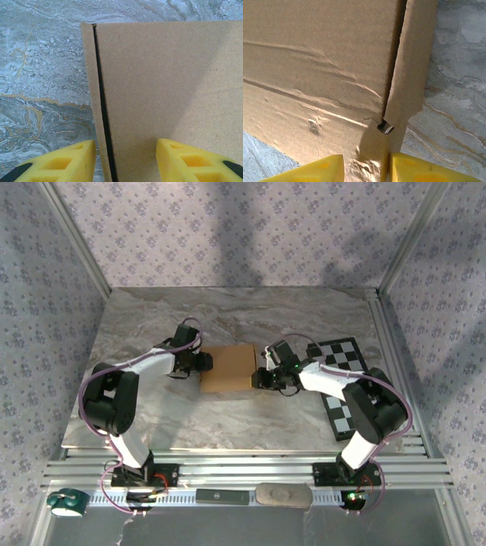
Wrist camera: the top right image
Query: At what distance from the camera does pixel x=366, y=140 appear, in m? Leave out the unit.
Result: 0.087
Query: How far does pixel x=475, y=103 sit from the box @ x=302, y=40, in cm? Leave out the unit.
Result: 9.3
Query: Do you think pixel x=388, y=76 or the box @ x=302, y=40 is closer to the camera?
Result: pixel x=388, y=76
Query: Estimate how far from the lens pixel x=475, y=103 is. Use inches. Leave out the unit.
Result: 4.0
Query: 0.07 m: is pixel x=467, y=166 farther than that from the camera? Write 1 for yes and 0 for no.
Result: 1
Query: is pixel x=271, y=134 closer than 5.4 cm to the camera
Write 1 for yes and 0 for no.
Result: 0
